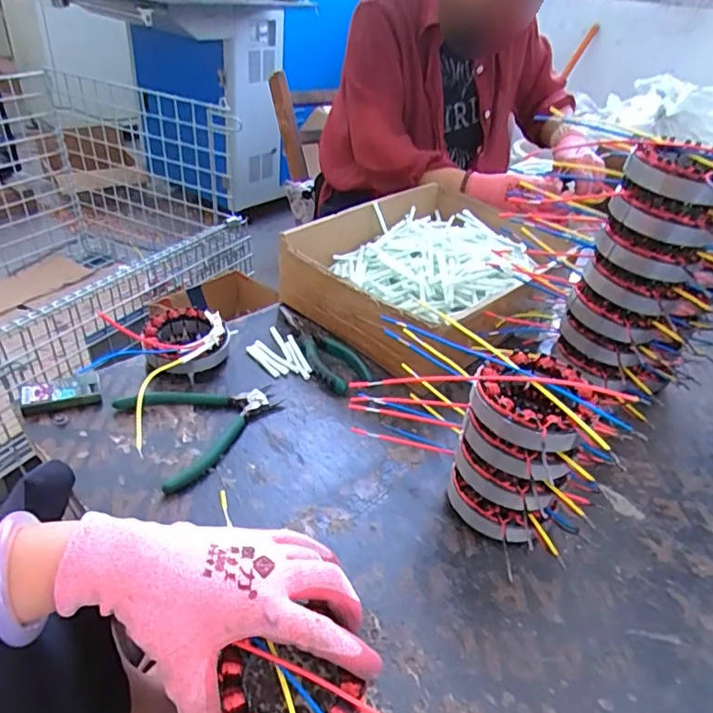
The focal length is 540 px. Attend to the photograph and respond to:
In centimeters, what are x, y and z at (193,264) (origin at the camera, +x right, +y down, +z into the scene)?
(-39.1, -21.9, 129.8)

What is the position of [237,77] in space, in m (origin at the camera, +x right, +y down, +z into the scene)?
(-0.383, -0.889, 1.754)

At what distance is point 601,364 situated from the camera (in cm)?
54.5

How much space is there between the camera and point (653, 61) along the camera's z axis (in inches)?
65.13

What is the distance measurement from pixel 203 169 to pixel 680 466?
1.204 meters

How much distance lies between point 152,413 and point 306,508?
18.0 cm

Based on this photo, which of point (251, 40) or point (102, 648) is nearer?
point (102, 648)

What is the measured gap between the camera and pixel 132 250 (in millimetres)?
1788

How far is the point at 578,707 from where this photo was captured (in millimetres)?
339

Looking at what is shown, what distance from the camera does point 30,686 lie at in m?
0.350

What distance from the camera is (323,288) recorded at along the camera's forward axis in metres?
0.614

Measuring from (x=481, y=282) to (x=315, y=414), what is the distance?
0.278 meters

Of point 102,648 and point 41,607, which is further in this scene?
point 102,648

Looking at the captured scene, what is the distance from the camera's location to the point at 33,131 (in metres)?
1.557

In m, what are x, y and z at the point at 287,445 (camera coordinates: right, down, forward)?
(-0.063, 0.081, 0.490)

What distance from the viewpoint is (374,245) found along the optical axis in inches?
28.20

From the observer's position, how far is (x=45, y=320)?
0.982 meters

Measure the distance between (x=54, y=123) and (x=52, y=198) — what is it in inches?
9.20

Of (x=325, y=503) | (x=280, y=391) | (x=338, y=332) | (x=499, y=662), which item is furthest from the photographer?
(x=338, y=332)

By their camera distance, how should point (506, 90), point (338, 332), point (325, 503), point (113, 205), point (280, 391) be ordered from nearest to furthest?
point (325, 503), point (280, 391), point (338, 332), point (506, 90), point (113, 205)

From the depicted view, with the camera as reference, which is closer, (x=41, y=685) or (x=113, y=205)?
(x=41, y=685)

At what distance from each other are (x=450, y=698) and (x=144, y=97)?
145.9 centimetres

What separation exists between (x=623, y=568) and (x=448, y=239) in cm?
43.2
